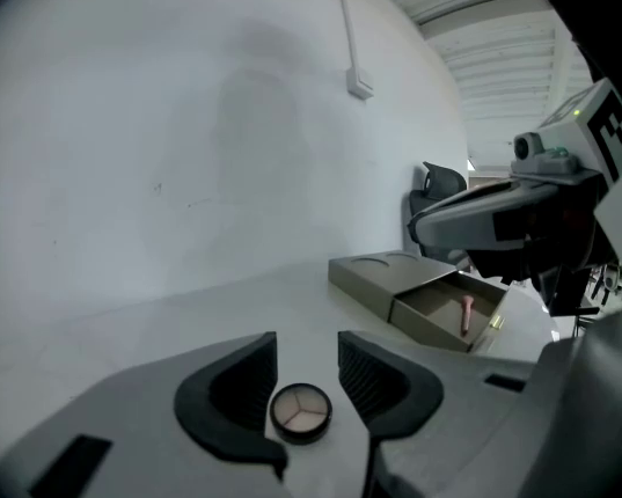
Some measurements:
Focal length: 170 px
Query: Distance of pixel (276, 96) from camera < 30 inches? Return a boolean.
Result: True
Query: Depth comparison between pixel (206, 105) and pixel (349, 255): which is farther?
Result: Pixel (349, 255).
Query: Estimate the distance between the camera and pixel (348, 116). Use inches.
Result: 17.6 inches.
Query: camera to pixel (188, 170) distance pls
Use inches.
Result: 10.7 inches.
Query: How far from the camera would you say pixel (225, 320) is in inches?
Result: 9.4 inches.
